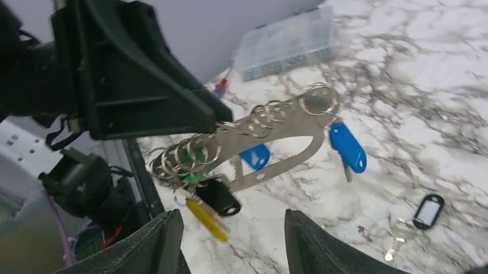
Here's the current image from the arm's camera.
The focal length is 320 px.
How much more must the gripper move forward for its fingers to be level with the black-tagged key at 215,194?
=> Close to 5.0 cm.
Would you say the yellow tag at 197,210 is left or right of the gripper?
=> Easy: left.
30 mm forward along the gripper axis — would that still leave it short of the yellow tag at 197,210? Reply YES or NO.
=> YES
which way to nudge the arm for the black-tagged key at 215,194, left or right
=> Left, as far as I can tell.
